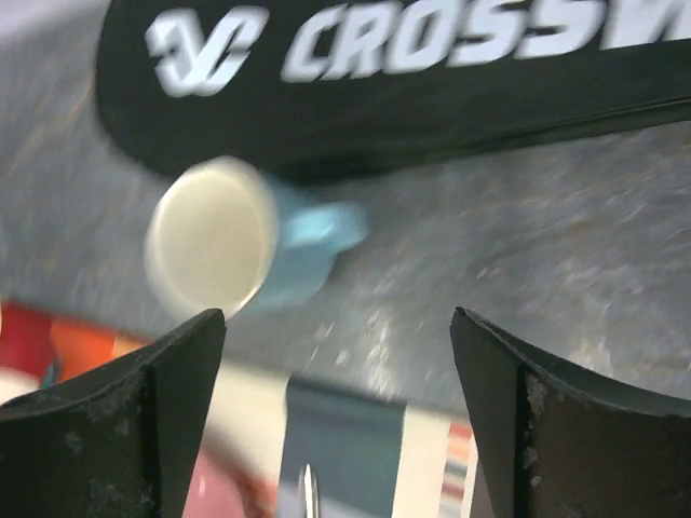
### Tell me the distance from the camera to pixel 472,255.
A) 6.4 inches
B) 18.8 inches
C) 11.0 inches
C

### What's the as-the-crow-flies distance from pixel 607,66 to pixel 205,440?
A) 15.6 inches
B) 25.2 inches
C) 40.8 inches
A

### Find the depth of pixel 35,382.
A) 17.6 inches
B) 8.6 inches
A

### Camera-wise, pixel 394,485 or pixel 525,389, which is closer?
A) pixel 394,485
B) pixel 525,389
B

### Find which of pixel 381,77 and pixel 205,440 lies farther from the camera.
A) pixel 381,77
B) pixel 205,440
B

### How far is pixel 607,66 from me, looking through this camera?
A) 76.0 inches
B) 18.9 inches
C) 37.9 inches
D) 9.4 inches
D

